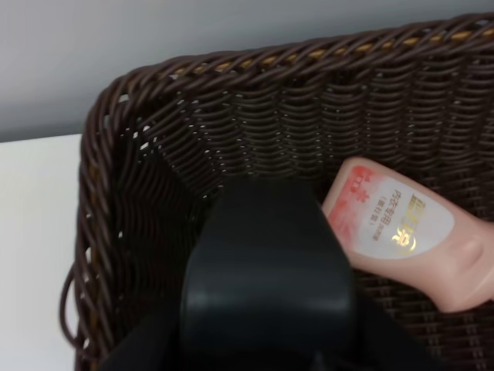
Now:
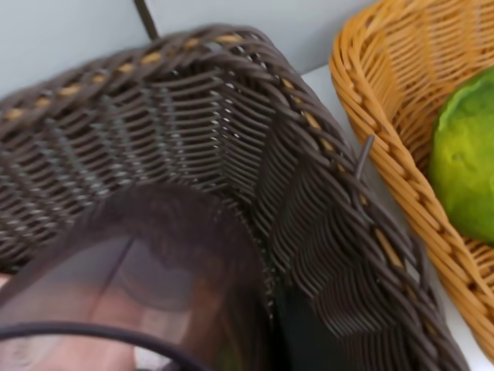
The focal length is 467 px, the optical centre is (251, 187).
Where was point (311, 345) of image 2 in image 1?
on the gripper
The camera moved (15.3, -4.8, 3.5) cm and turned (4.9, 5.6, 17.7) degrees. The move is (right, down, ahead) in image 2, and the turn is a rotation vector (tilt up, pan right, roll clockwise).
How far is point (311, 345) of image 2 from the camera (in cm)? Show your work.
Match in image 1: it moves with the camera, so can't triangulate
Depth by eye ≈ 9.0 cm
